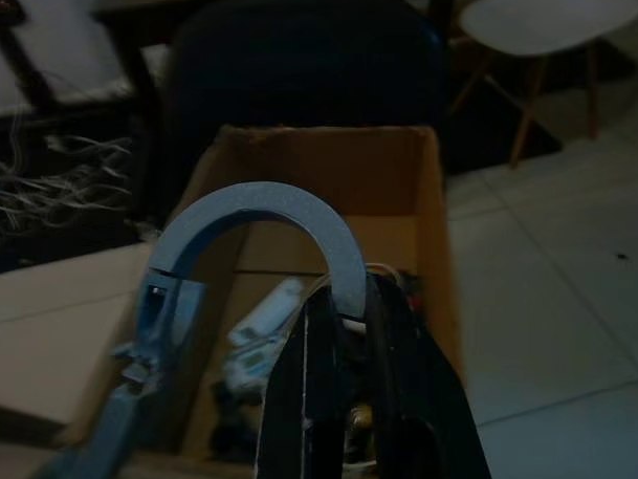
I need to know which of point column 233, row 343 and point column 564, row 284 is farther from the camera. point column 564, row 284
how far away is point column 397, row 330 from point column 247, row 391 17.0 inches
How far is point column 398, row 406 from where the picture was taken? 2.7 inches
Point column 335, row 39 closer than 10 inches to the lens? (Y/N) N
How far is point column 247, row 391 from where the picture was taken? 18.7 inches
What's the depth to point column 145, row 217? 45.6 inches
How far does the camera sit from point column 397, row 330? 3.2 inches
